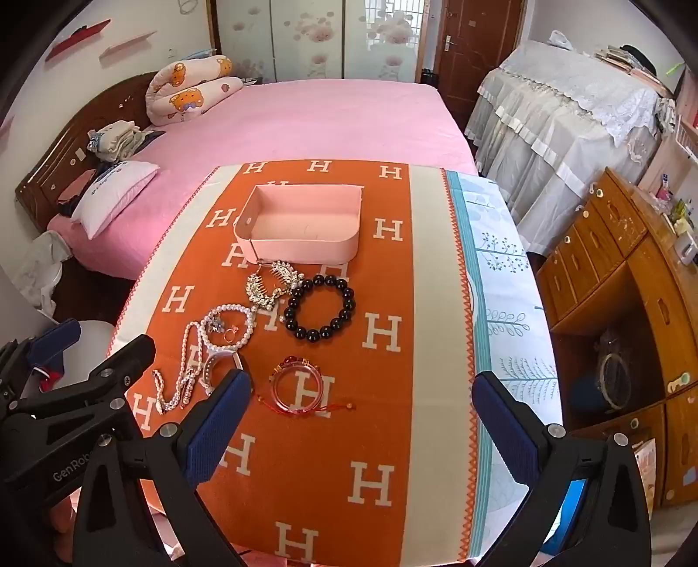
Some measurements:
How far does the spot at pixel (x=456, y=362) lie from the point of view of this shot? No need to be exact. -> 290 mm
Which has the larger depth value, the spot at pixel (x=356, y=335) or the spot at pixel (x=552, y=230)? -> the spot at pixel (x=552, y=230)
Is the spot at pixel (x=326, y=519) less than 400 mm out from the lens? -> yes
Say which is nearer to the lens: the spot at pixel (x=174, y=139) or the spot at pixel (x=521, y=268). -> the spot at pixel (x=521, y=268)
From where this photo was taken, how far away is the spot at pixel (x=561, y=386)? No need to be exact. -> 903 mm
